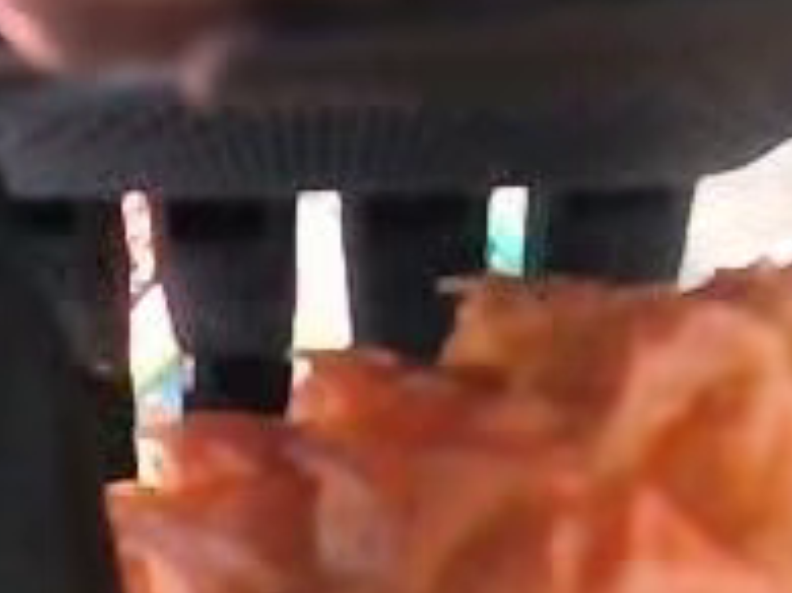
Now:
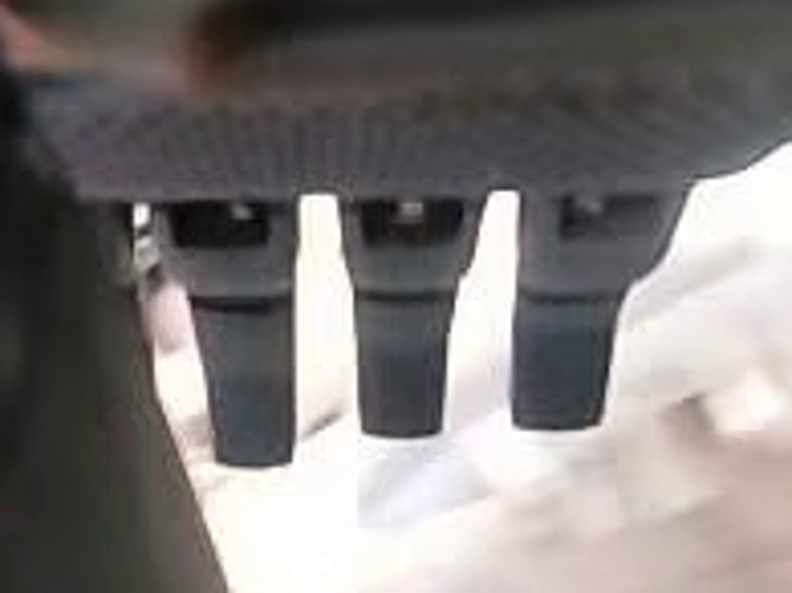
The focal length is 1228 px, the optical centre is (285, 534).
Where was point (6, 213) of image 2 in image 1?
on the gripper
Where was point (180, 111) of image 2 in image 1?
on the gripper
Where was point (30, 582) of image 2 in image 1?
on the gripper
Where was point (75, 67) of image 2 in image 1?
on the gripper
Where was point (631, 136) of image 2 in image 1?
on the gripper
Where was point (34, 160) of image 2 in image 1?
on the gripper
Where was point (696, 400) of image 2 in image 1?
out of view
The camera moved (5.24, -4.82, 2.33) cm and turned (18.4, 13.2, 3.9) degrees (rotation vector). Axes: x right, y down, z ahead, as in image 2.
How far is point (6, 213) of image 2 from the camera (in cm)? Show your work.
Same point in image 1: it moves with the camera, so can't triangulate
Estimated depth ≈ 5.8 cm
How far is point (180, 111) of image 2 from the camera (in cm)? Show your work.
Same point in image 1: it moves with the camera, so can't triangulate
Estimated depth ≈ 6.1 cm
